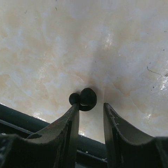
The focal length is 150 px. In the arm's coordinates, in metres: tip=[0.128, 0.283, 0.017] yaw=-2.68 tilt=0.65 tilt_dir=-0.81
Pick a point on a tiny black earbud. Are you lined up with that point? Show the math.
Tiny black earbud: at (84, 98)
Where the gripper would land if lowered straight down: (92, 105)
Error right in the picture ≈ -0.008 m
Error up in the picture ≈ 0.007 m
Picture right, in the arm's axes = (cos(yaw), sin(yaw)) = (cos(-2.68), sin(-2.68)) = (-0.895, -0.445)
Picture up, in the arm's axes = (-sin(yaw), cos(yaw)) = (0.445, -0.895)
Move = error right × picture right + error up × picture up = -0.008 × (-0.895, -0.445) + 0.007 × (0.445, -0.895) = (0.010, -0.003) m
Goal = tip + move = (0.128, 0.283) + (0.010, -0.003) = (0.138, 0.280) m
Length of the move = √(0.010² + (-0.003)²) = 0.010 m
Lined up (within 0.02 m)? 0.010 < 0.02, so yes
